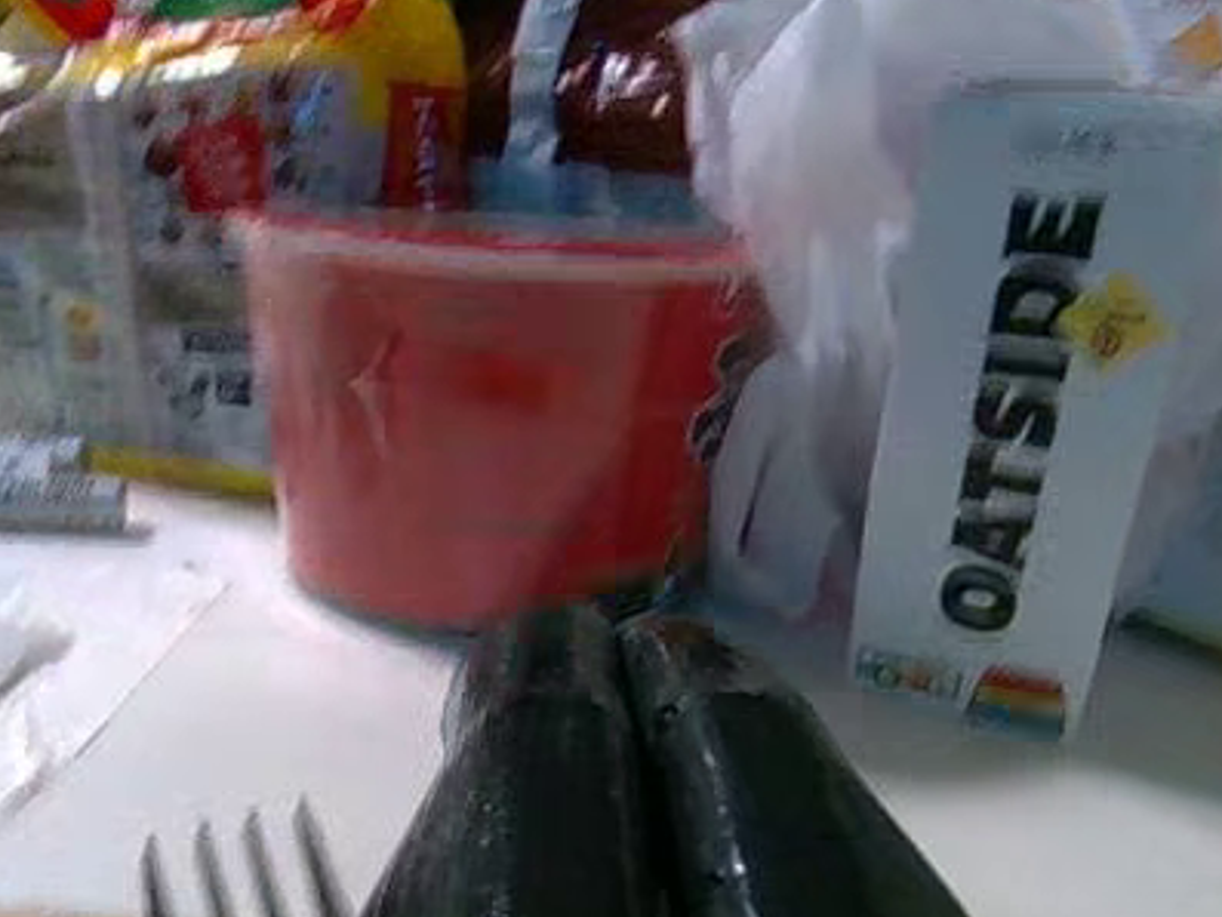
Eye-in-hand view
The object referred to as the Oatside carton is roughly 11.5 cm long.
From where the picture was taken, the Oatside carton is about 20.3 cm away.
To fit around the Oatside carton, the fingers should spread 4.4 cm.
